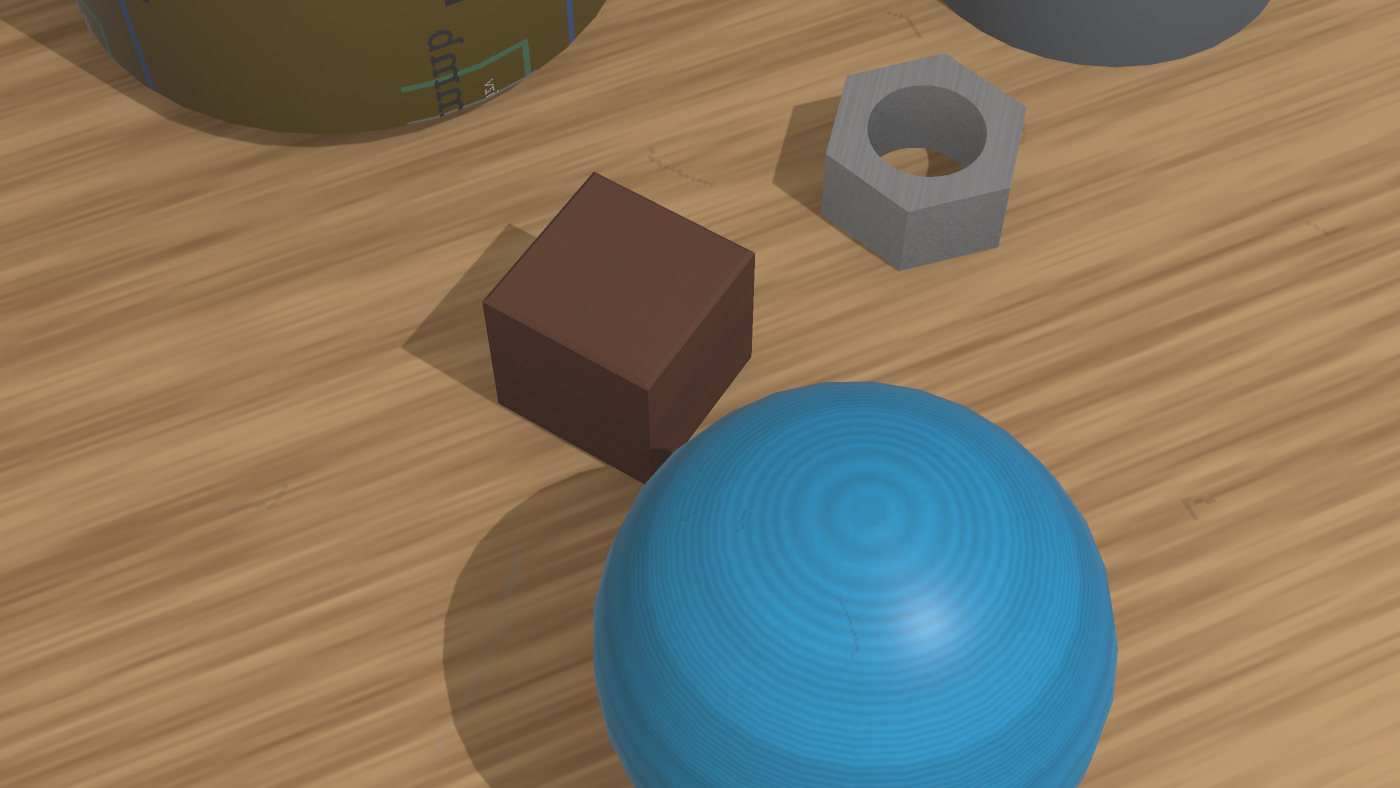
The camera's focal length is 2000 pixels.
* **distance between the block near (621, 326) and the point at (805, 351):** 1.5 in
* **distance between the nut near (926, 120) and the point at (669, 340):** 2.6 in
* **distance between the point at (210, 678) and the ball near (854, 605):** 3.7 in
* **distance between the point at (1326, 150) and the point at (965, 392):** 2.8 in
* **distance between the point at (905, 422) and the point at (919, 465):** 0.3 in
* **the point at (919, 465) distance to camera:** 7.8 in
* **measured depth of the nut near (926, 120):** 11.3 in
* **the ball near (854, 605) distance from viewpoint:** 7.5 in
